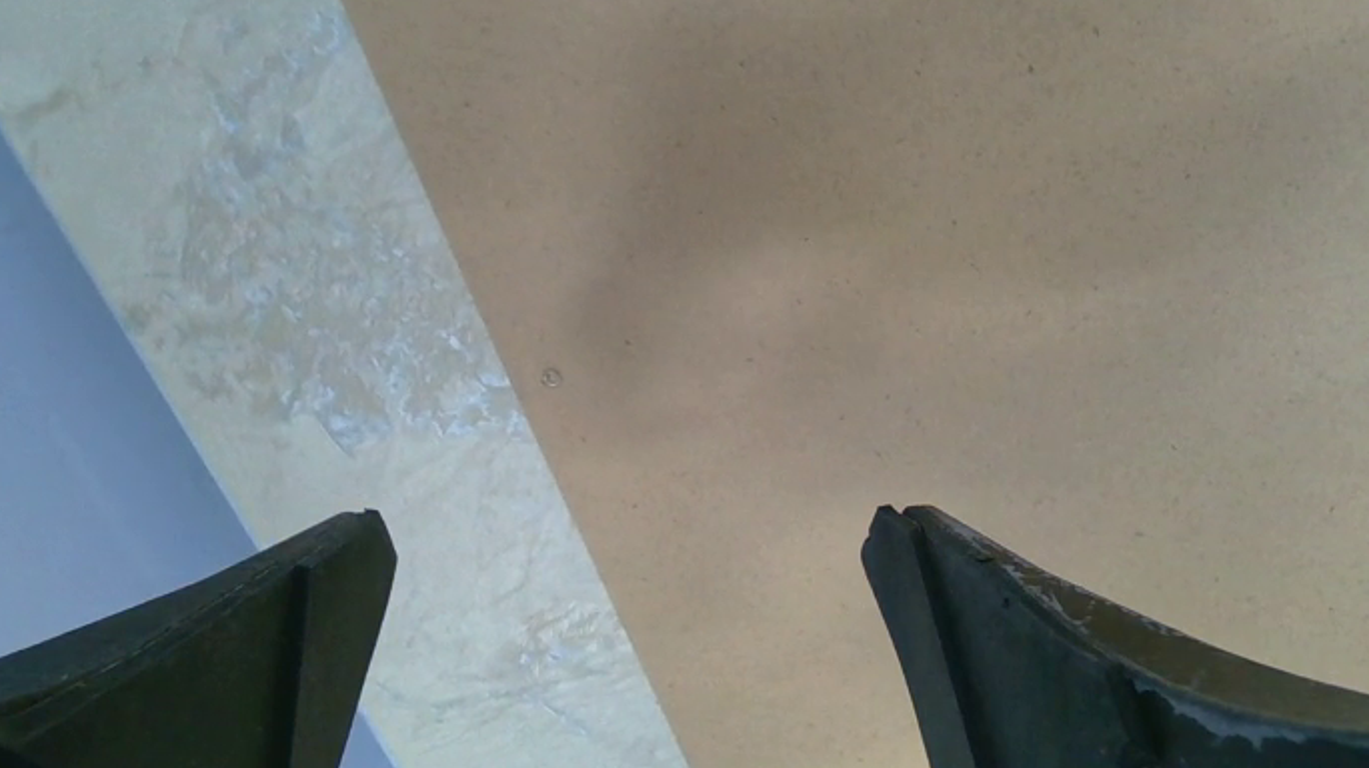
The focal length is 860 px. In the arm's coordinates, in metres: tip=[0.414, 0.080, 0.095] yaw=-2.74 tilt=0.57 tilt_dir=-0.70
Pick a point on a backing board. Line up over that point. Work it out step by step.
Backing board: at (1023, 195)
Going straight down, the gripper lands at: (732, 389)
Offset right in the picture ≈ 0.062 m
Offset up in the picture ≈ 0.052 m
Picture right, in the arm's axes = (cos(yaw), sin(yaw)) = (cos(-2.74), sin(-2.74)) = (-0.920, -0.391)
Picture up, in the arm's axes = (-sin(yaw), cos(yaw)) = (0.391, -0.920)
Move = offset right × picture right + offset up × picture up = 0.062 × (-0.920, -0.391) + 0.052 × (0.391, -0.920) = (-0.037, -0.072) m
New position = tip + move = (0.414, 0.080) + (-0.037, -0.072) = (0.377, 0.008) m
Length of the move = √((-0.037)² + (-0.072)²) = 0.081 m
Lined up before moving (within 0.02 m)? 0.081 ≥ 0.02, so no
